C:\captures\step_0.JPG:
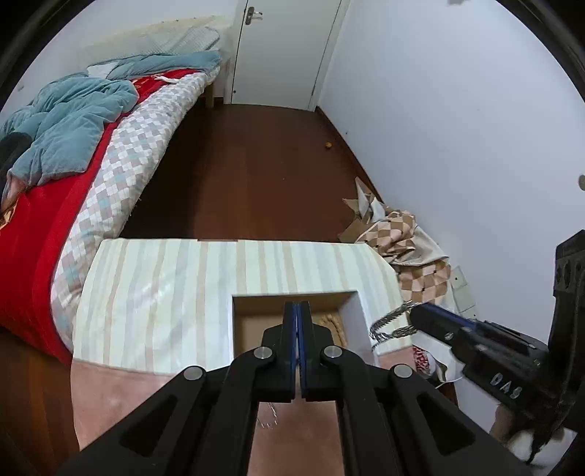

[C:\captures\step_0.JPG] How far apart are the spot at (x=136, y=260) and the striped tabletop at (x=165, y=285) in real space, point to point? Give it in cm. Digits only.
7.9
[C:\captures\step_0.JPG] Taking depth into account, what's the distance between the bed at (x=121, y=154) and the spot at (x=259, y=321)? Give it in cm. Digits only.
56.5
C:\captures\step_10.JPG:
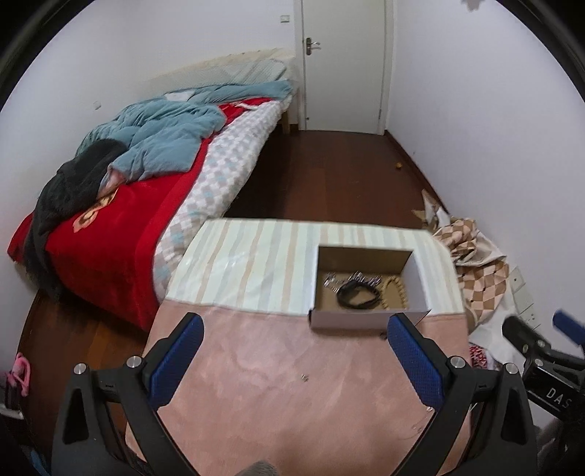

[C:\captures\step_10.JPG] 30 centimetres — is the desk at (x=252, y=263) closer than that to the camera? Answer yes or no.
No
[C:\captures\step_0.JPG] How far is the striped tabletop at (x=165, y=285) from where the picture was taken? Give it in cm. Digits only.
31.2
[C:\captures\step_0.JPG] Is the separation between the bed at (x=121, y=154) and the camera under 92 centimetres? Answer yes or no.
Yes
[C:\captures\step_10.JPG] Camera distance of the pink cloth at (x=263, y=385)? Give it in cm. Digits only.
28.4
